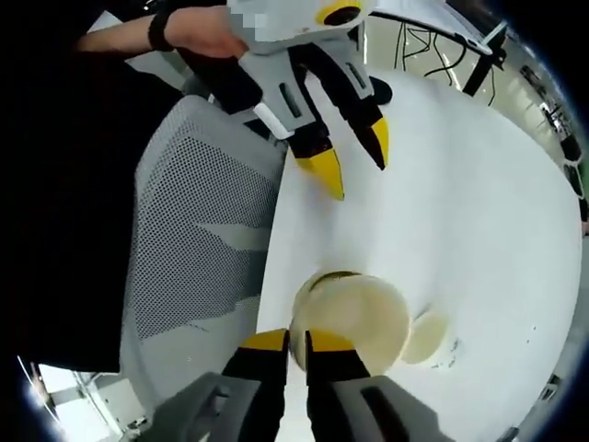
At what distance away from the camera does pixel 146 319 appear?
171mm

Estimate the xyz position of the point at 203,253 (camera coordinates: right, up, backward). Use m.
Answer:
(-0.120, -0.023, -0.232)

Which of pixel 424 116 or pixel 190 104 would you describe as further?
pixel 424 116

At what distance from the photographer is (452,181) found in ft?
0.690

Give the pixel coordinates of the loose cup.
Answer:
(429,337)

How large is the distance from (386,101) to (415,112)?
55 millimetres

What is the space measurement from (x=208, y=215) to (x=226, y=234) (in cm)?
4.0

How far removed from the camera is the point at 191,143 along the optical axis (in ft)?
0.571

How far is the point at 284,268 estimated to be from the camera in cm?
25.3

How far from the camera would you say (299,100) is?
0.344ft

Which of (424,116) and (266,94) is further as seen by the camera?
(424,116)

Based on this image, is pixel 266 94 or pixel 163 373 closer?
pixel 266 94

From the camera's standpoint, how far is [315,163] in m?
0.129

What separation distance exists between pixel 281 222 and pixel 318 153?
14.3 centimetres

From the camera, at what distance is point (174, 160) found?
0.167 meters

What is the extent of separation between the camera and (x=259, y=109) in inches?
4.07

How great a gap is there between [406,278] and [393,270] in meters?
0.022

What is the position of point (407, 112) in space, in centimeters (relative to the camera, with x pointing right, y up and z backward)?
(18.3, 20.3, -23.1)
